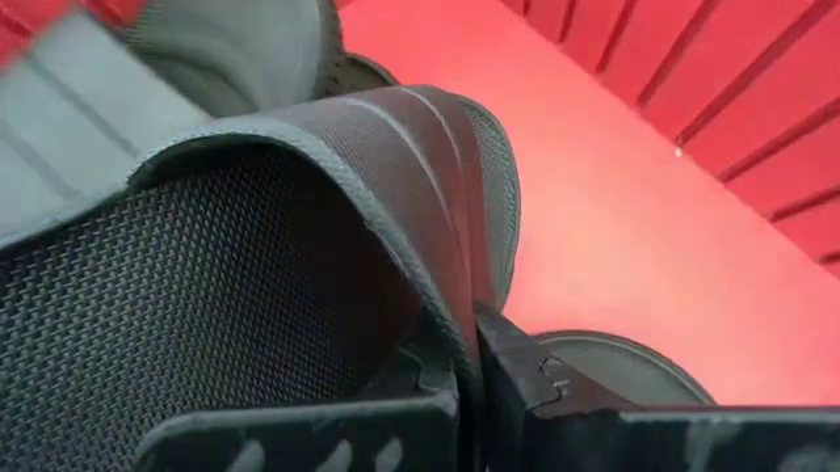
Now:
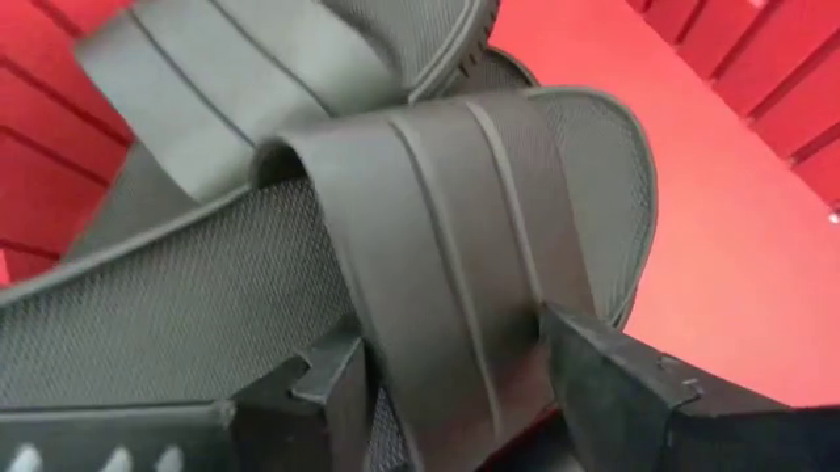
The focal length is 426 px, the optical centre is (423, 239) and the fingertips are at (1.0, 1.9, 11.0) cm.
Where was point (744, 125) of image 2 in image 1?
[633, 111]
